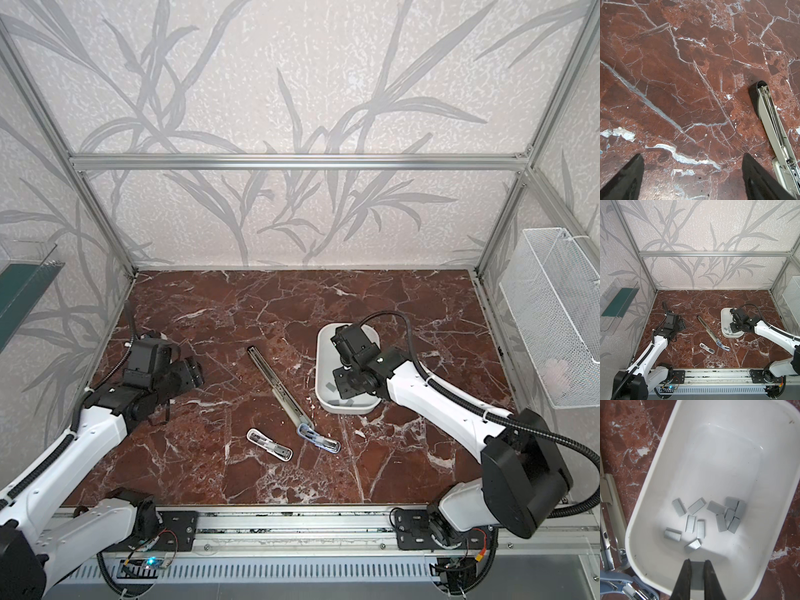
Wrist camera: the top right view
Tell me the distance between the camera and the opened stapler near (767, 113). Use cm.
22.7 centimetres
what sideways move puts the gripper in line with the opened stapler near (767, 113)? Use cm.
13.5 centimetres to the right
